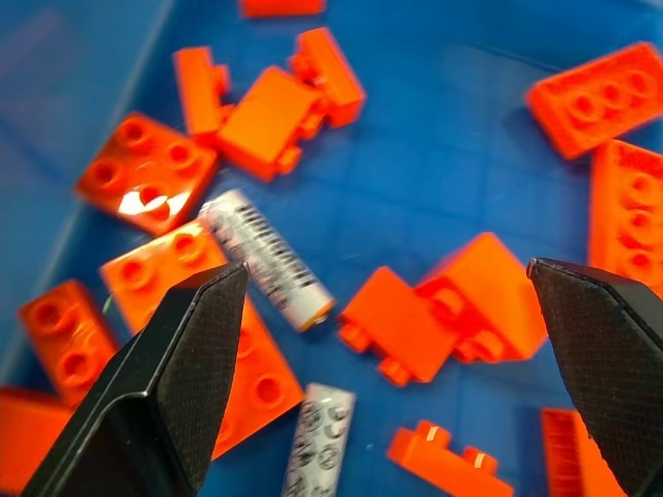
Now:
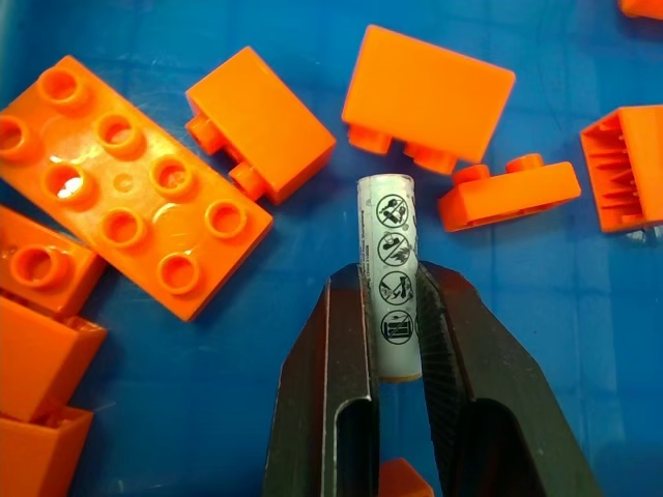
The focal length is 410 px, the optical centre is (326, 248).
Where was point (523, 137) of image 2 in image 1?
[492, 395]
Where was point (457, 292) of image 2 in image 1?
on the gripper
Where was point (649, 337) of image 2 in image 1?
out of view
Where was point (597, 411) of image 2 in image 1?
out of view
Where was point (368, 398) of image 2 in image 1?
on the gripper
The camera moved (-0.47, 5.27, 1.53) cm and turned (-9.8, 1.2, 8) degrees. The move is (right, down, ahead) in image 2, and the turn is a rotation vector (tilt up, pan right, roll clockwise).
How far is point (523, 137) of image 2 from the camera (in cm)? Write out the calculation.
Match in image 1: (492, 395)
Lens distortion: small
Without the rotation = (492, 395) rotated by (9.8, -1.2, -8) degrees = (489, 297)
Disparity in y = 297 - 137 = 160 px
Pixels from centre = 297 - 248 = 49 px
Depth = (focal length × move down - pixels from centre × move ahead) / disparity = (410 × 5.27 - 49 × 1.53) / 160 = (2160.7 - 74.97) / 160 = 2085.73 / 160 = 13.0 cm
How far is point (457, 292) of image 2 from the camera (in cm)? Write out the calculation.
Match in image 1: it moves with the camera, so can't triangulate
Depth ≈ 7.9 cm
